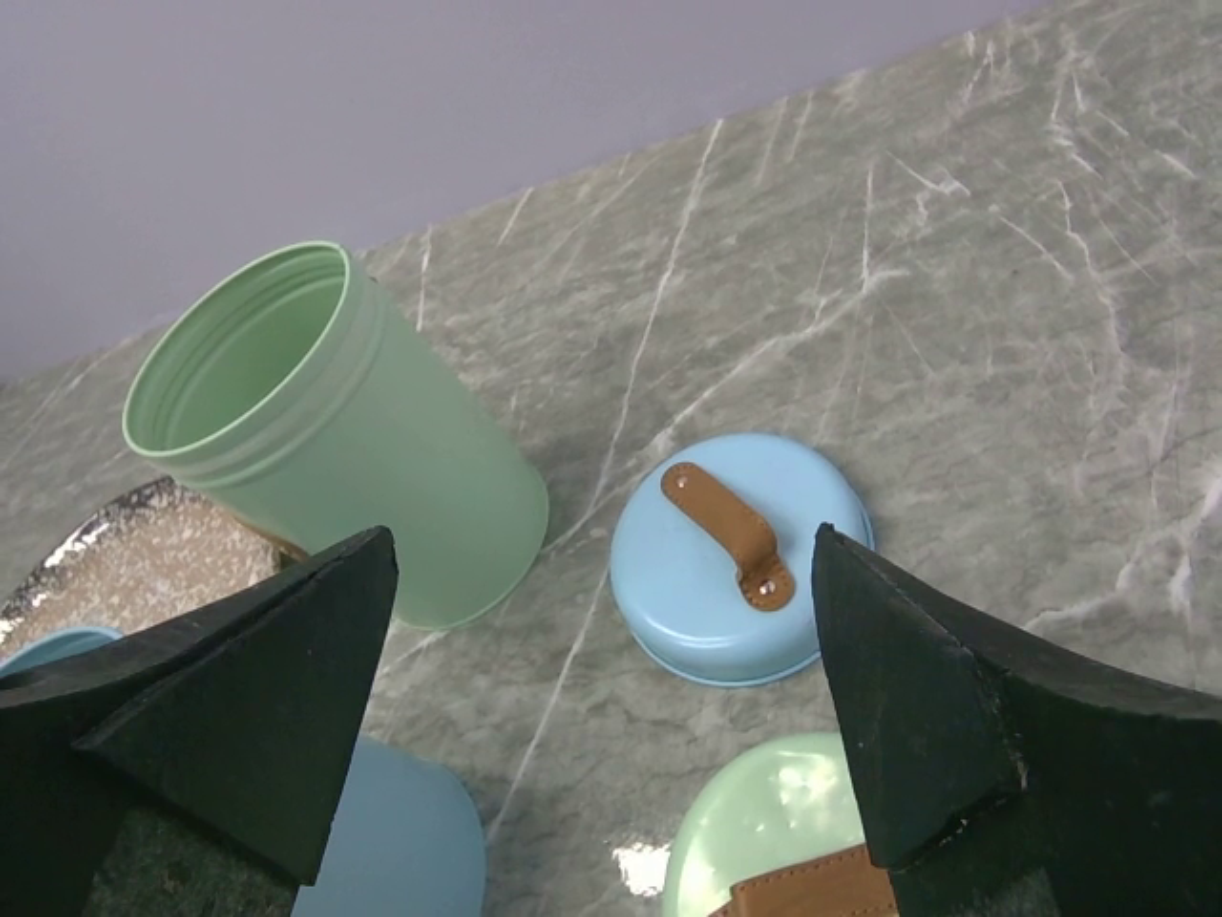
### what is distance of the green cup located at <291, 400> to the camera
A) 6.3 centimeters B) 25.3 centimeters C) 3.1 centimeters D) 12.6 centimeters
B) 25.3 centimeters

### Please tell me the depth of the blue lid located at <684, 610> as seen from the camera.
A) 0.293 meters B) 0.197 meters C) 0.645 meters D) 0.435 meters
A) 0.293 meters

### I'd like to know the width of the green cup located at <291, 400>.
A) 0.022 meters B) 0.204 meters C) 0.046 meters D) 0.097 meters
D) 0.097 meters

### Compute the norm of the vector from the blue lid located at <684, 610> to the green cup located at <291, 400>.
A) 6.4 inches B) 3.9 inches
A) 6.4 inches

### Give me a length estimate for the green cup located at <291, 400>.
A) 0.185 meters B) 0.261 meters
A) 0.185 meters

